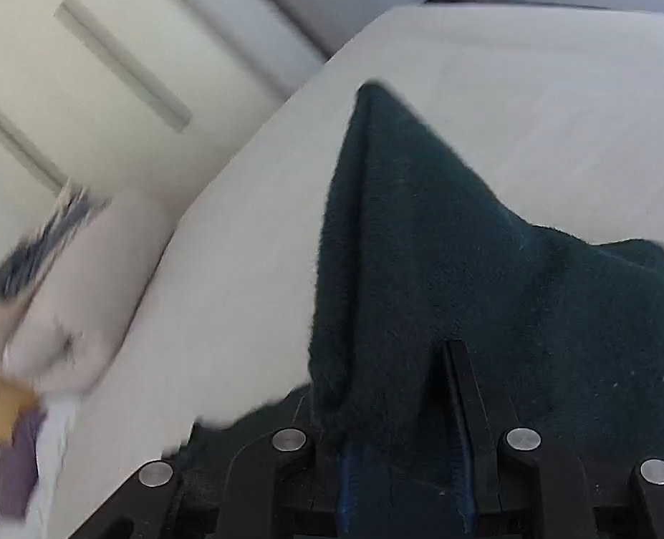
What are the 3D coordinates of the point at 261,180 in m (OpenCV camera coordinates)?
(-0.180, -0.219, 1.081)

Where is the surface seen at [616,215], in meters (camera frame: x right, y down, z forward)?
(0.220, -0.040, 0.290)

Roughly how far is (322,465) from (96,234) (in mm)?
1559

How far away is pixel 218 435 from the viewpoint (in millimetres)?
511

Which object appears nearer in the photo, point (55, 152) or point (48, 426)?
point (48, 426)

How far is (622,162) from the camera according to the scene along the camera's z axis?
1.017ft

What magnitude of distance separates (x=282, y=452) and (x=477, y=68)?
0.64 m

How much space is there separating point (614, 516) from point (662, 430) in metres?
0.17

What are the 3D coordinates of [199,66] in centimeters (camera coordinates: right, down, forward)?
(-75.1, -107.9, 214.6)

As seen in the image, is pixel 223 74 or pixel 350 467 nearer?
pixel 350 467

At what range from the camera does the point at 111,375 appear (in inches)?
45.59

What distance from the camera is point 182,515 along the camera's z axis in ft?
0.23

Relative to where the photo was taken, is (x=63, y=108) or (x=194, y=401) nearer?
(x=194, y=401)

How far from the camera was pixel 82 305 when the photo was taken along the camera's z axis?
1176 millimetres

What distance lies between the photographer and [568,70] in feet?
1.41

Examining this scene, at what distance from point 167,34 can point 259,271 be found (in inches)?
76.52

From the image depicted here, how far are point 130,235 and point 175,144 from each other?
3.421 feet

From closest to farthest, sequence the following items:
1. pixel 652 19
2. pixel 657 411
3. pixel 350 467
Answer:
pixel 350 467, pixel 657 411, pixel 652 19

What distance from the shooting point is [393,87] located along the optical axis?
2.522 ft

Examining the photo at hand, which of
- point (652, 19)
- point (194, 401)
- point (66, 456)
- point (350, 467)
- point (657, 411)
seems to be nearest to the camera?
point (350, 467)

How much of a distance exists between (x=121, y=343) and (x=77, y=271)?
0.27m

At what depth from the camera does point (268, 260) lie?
0.74m

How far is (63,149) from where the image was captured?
7.231 feet
